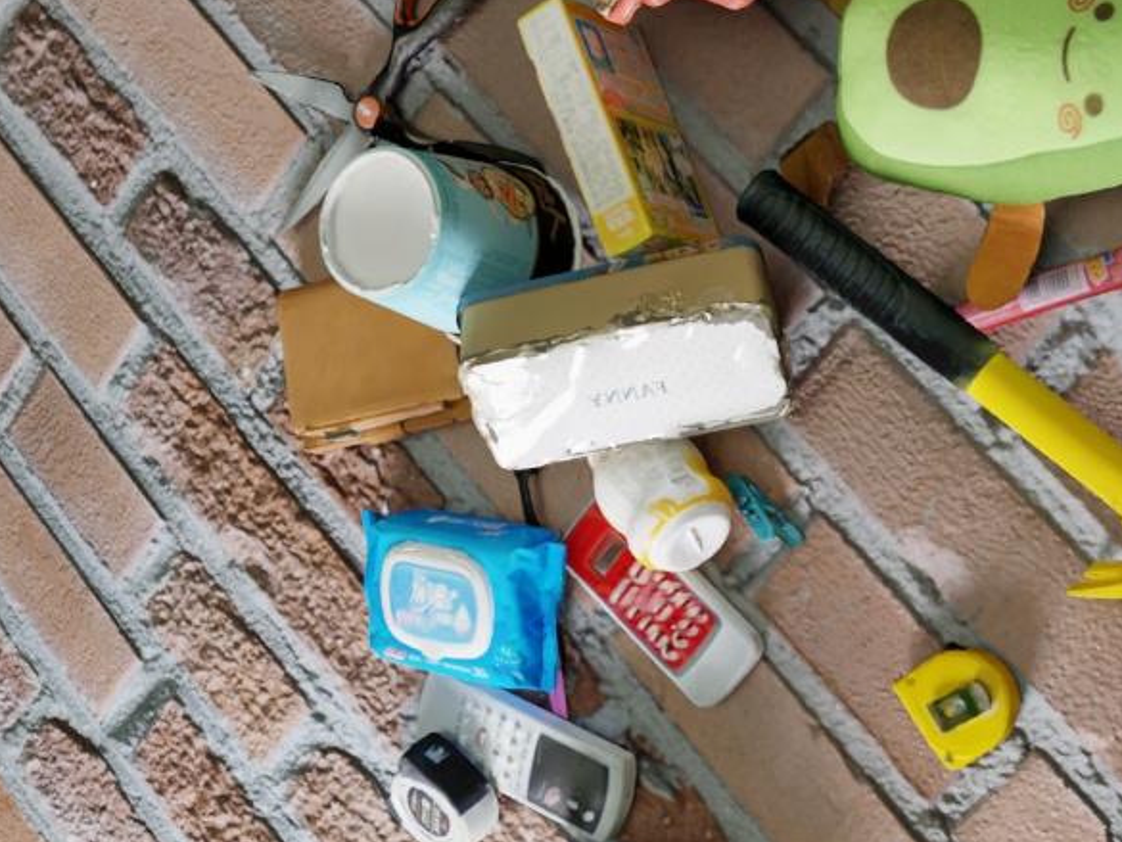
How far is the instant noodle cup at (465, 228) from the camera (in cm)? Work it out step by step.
Edge pixels: (317, 243), (580, 243)
Physical size ≈ 14.3 cm
Size in pixels = 580 - 317 = 263 px
Focal length ≈ 1760 px
Depth = focal length × physical size / size in pixels = 1760 × 14.3 / 263 = 95.7 cm
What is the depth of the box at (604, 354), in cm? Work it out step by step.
Edge pixels: (462, 388), (776, 325)
Physical size ≈ 16.9 cm
Size in pixels = √((776 - 462)² + (388 - 325)²) = 320 px
Depth = focal length × physical size / size in pixels = 1760 × 16.9 / 320 = 92.9 cm
